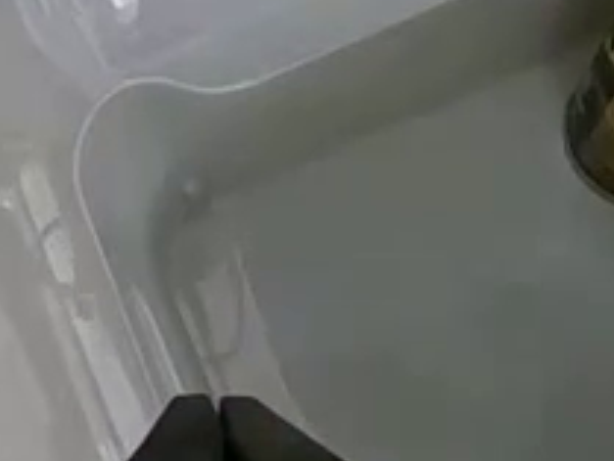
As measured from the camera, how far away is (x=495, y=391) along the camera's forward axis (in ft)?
0.895

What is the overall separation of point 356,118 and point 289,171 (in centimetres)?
2.6

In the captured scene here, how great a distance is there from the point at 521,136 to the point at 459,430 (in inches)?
3.45

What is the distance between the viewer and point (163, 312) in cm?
27.9

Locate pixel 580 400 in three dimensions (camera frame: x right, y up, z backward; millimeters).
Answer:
(72, -46, -271)

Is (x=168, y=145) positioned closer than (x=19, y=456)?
Yes

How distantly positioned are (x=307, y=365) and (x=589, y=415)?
7.6 centimetres

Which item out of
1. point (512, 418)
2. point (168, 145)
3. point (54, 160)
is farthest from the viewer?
point (54, 160)

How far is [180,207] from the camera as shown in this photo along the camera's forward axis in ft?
0.926

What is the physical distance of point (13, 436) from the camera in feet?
0.900

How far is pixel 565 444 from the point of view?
10.54 inches

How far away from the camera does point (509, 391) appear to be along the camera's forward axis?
27.2 cm

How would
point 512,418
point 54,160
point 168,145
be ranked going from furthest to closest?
point 54,160
point 512,418
point 168,145

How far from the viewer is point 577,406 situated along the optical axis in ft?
0.888

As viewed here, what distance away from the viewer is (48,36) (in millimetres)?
315

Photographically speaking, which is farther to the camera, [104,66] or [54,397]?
[104,66]

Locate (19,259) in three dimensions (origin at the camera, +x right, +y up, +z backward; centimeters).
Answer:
(-9.1, -0.9, -29.1)

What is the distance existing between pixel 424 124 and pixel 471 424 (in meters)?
0.089

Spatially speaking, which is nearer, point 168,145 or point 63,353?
point 168,145

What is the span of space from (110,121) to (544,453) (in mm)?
146

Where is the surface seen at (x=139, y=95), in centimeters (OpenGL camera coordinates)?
(-3.9, 3.1, -22.1)

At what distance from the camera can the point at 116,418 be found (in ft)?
0.904

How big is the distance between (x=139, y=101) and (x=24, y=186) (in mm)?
94
